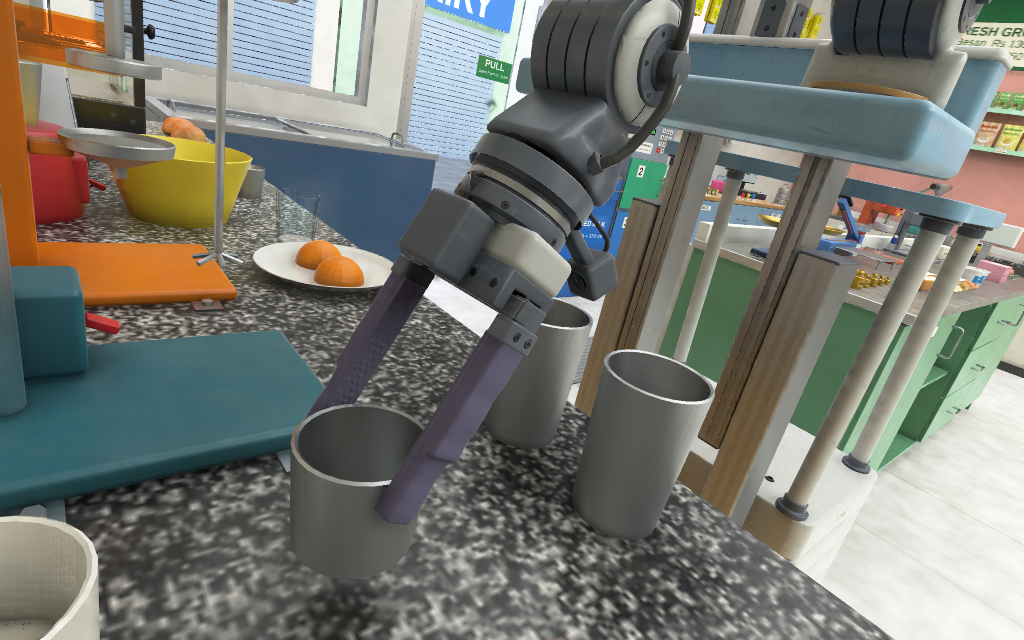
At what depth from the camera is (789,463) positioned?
1057mm

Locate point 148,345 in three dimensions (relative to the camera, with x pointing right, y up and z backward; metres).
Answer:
(-0.316, -0.022, -0.474)

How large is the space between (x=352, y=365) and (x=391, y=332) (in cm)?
2.8

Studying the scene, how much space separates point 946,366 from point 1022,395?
238.7cm

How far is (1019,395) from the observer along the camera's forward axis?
399.2cm

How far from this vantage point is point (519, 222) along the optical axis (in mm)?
257

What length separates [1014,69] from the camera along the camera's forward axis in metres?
4.782

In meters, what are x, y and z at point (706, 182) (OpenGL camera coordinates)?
(0.322, 0.228, -0.903)

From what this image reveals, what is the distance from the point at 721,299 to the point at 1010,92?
4.978m

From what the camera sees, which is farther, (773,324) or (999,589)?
(999,589)

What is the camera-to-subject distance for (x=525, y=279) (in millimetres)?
254

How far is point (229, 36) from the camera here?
2455 millimetres

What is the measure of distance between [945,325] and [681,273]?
2.807ft

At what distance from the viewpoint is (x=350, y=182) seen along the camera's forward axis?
2359 millimetres

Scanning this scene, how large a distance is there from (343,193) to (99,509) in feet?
7.184

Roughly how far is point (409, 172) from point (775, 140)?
2.145 m

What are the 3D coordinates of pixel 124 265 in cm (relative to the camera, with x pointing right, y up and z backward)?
(-44.9, 6.3, -63.2)

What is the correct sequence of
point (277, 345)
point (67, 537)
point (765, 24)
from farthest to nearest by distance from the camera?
1. point (765, 24)
2. point (277, 345)
3. point (67, 537)

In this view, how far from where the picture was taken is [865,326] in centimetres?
152.9

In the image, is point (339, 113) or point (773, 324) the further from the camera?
point (339, 113)

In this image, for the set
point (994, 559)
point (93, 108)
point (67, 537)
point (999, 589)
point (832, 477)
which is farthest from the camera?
point (994, 559)

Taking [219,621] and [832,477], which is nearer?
[219,621]

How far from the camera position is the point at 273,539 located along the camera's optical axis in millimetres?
335
